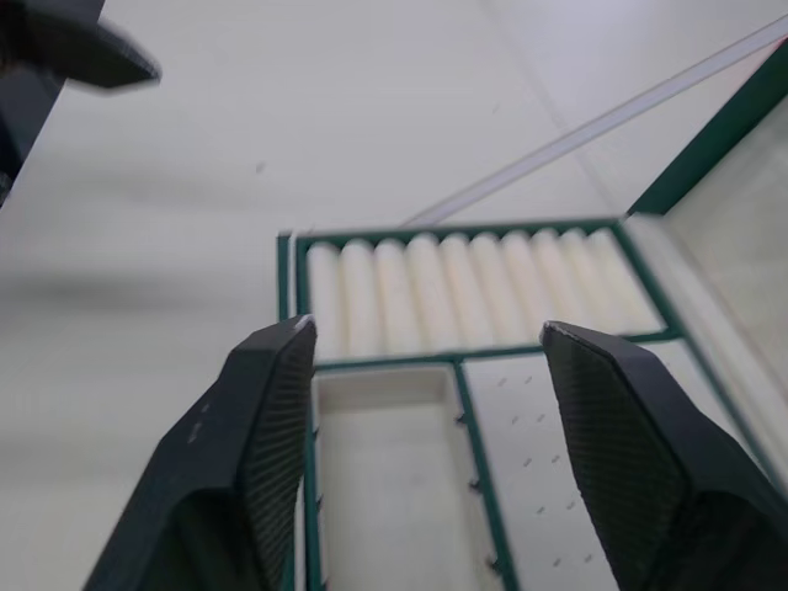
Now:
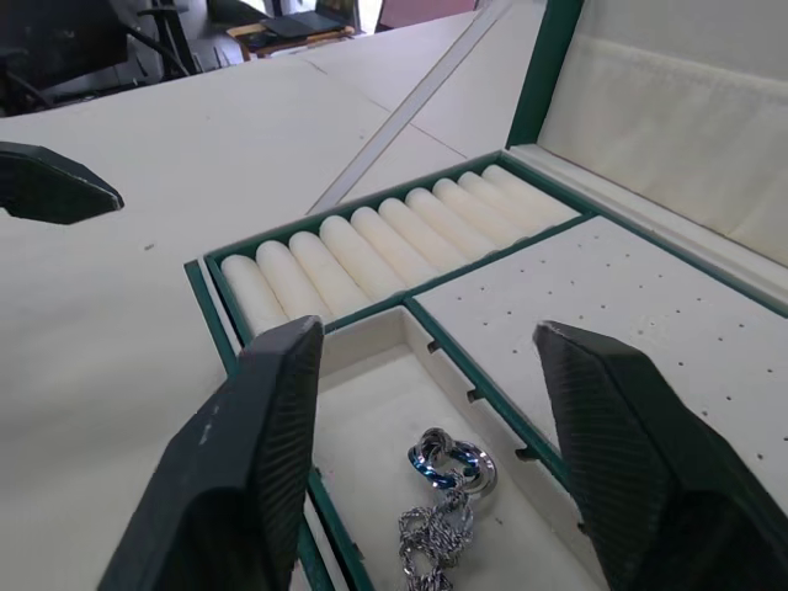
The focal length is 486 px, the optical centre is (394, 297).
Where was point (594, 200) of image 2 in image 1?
[686, 318]
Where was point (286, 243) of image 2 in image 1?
[373, 246]
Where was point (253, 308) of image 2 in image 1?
[320, 310]
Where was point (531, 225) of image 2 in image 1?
[607, 323]
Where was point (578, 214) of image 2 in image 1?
[661, 329]
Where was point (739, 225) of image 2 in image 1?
out of view
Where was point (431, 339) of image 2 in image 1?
[460, 413]
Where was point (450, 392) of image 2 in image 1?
[459, 469]
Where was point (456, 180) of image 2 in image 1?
[560, 234]
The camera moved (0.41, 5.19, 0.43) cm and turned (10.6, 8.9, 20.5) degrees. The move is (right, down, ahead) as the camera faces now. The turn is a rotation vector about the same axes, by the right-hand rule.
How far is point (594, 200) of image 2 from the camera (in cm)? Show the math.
Same point in image 1: (686, 318)
Lens distortion: small
With the camera's turn undone = (686, 318) rotated by (-10.6, -8.9, -20.5) degrees = (599, 318)
Shift in y = 318 − 200 = 118 px
Pixels from centre = 318 − 297 = 21 px
Depth = (focal length × move down − pixels from centre × move ahead) ÷ shift = (486 × 5.19 − 21 × 0.43) ÷ 118 = (2522.34 − 9.03) ÷ 118 = 2513.31 ÷ 118 = 21.3 cm
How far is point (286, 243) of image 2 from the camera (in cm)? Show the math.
Same point in image 1: (373, 246)
Lens distortion: small
With the camera's turn undone = (373, 246) rotated by (-10.6, -8.9, -20.5) degrees = (297, 359)
Shift in y = 359 − 243 = 116 px
Pixels from centre = 359 − 297 = 62 px
Depth = (focal length × move down − pixels from centre × move ahead) ÷ shift = (486 × 5.19 − 62 × 0.43) ÷ 116 = (2522.34 − 26.66) ÷ 116 = 2495.68 ÷ 116 = 21.5 cm
